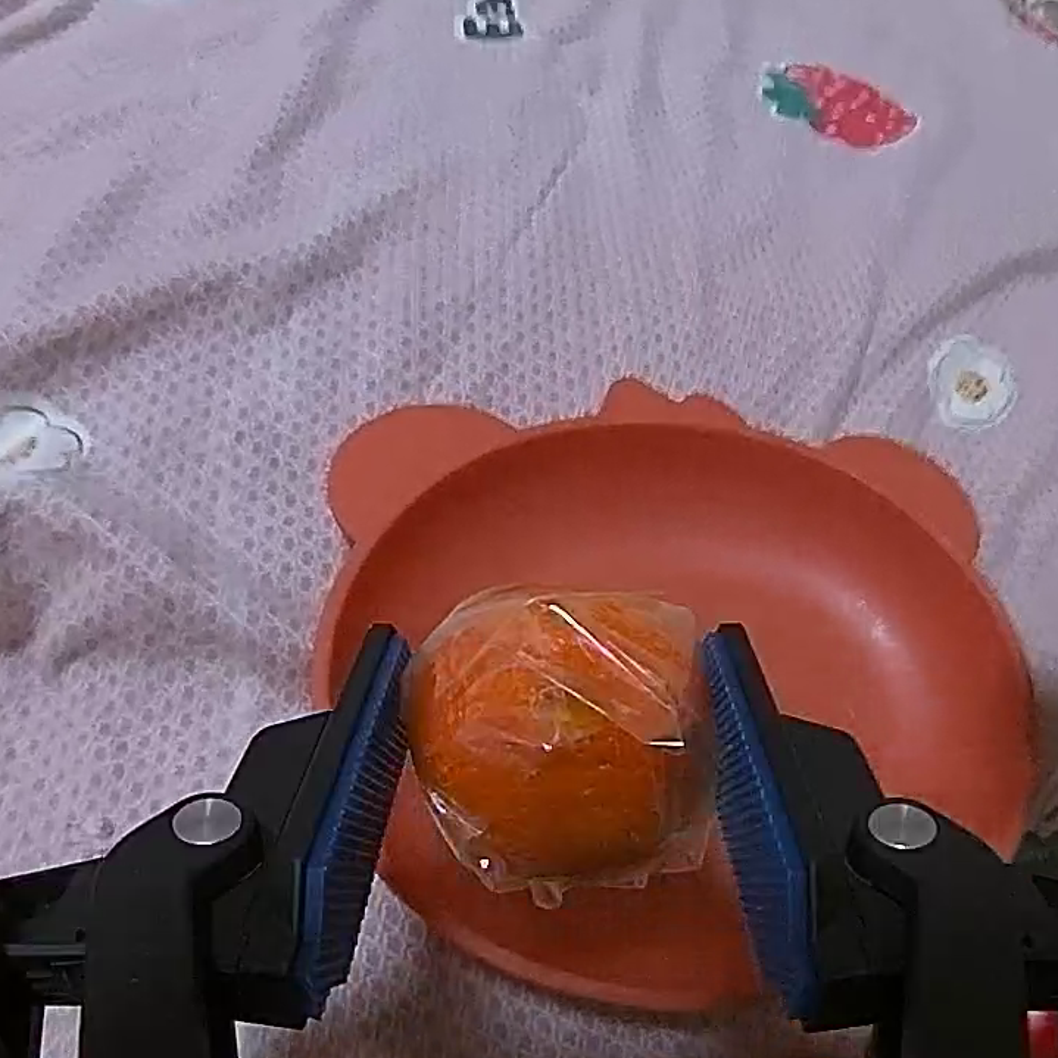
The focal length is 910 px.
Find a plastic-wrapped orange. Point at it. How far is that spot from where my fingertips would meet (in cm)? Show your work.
Where the fingertips would meet: at (548, 675), depth: about 13.1 cm
Plastic-wrapped orange: at (546, 708), depth: about 9.4 cm
Forward = object depth - fingertip depth = 9.4 - 13.1 = -3.7 cm
Right of the fingertips: about 0.0 cm
Down from the fingertips: about -0.6 cm
Straight-line distance = sqrt(forward^2 + right^2 + down^2) = sqrt((-3.7)^2 + 0.0^2 + (-0.6)^2) = 3.7 cm
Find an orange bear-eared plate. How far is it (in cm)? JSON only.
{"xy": [840, 549], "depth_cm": 21.8}
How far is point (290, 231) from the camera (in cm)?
23.4
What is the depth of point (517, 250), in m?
0.255
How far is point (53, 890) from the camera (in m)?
0.069
